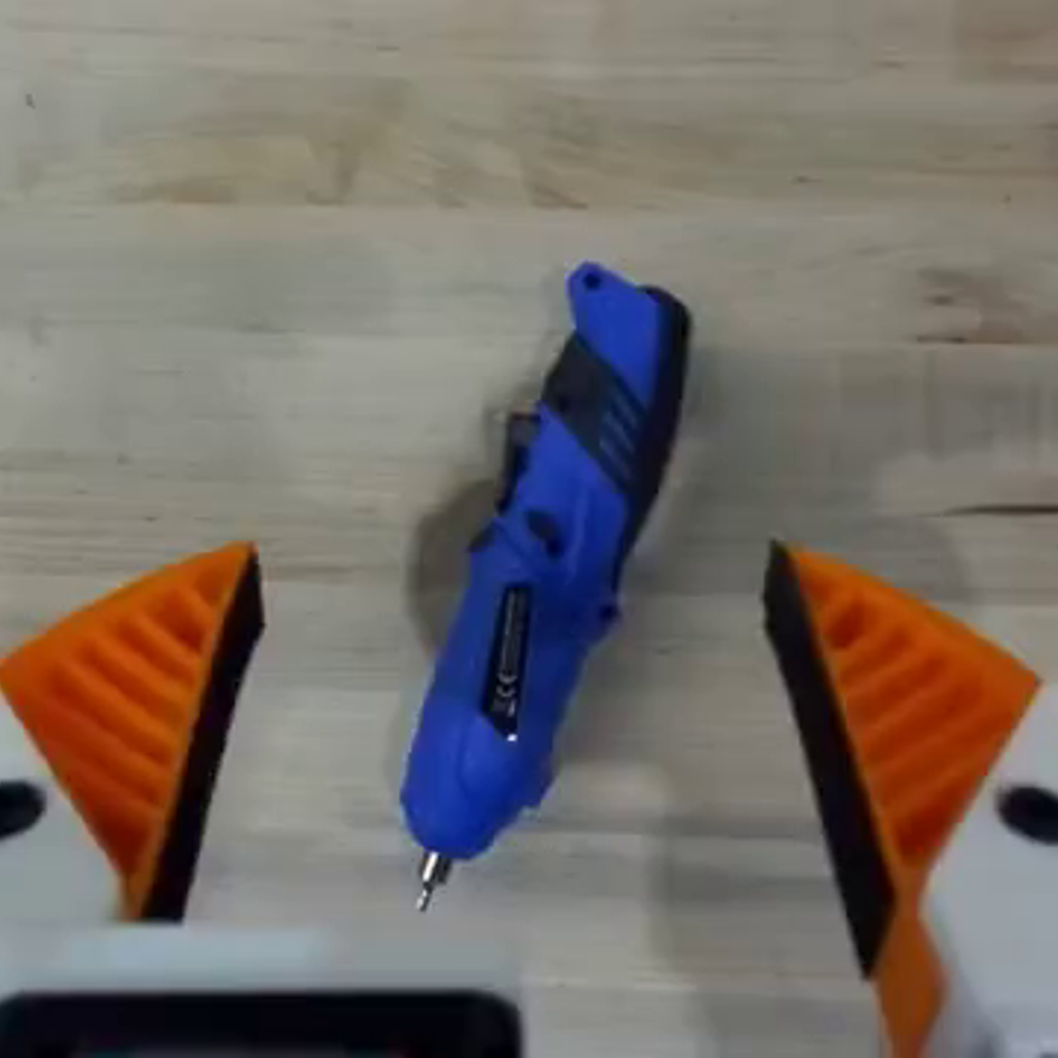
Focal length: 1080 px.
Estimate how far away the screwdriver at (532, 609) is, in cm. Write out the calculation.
Real span ≈ 21.9 cm
Endpoints: (443, 879), (641, 285)
Apparent span = √((641 − 443)² + (879 − 285)²) = 626 px
Depth = focal length × real span ÷ apparent span = 1080 × 21.9 ÷ 626 = 37.8 cm
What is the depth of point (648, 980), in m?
0.397
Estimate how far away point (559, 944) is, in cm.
39.8
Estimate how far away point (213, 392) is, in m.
0.396
